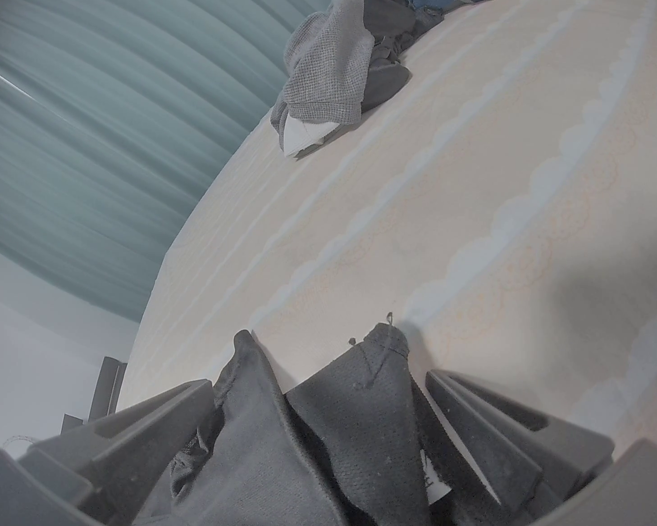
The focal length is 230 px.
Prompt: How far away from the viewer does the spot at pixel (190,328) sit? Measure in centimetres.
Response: 30.1

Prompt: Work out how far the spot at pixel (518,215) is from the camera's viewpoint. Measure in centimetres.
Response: 8.7

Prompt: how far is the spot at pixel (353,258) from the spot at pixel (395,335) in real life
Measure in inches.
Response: 2.5

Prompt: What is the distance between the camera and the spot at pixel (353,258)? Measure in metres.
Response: 0.146

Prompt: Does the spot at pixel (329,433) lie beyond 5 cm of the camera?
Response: yes

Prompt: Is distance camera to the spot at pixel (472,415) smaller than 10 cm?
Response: yes

